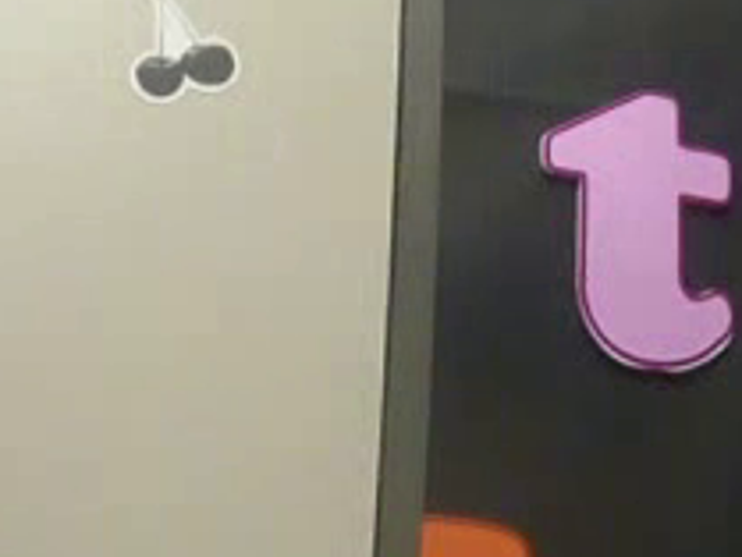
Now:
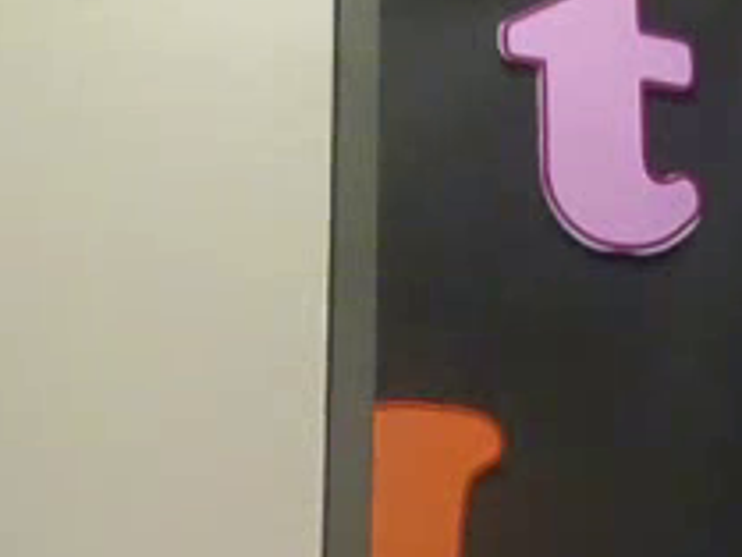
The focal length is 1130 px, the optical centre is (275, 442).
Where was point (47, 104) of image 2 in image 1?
[105, 222]
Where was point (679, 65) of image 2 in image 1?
[717, 179]
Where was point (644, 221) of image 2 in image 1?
[678, 338]
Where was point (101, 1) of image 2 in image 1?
[165, 108]
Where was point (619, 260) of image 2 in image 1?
[652, 378]
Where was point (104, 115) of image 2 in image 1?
[161, 236]
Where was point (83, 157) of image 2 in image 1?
[139, 279]
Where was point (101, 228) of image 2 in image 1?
[154, 352]
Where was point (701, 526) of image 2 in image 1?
out of view
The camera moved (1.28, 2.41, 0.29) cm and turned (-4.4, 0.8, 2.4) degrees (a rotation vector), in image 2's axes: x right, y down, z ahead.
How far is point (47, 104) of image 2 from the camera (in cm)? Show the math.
In image 1: (105, 222)
Lens distortion: too large to triangulate
Estimated depth ~ 44.6 cm
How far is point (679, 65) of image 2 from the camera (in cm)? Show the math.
In image 1: (717, 179)
Lens distortion: too large to triangulate
Estimated depth ~ 93.9 cm
